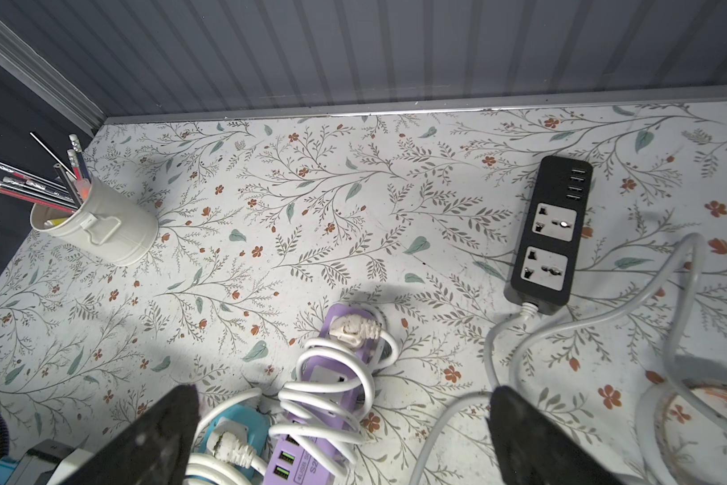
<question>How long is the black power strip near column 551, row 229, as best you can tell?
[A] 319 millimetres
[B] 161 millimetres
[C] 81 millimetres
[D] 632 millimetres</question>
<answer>[B]</answer>
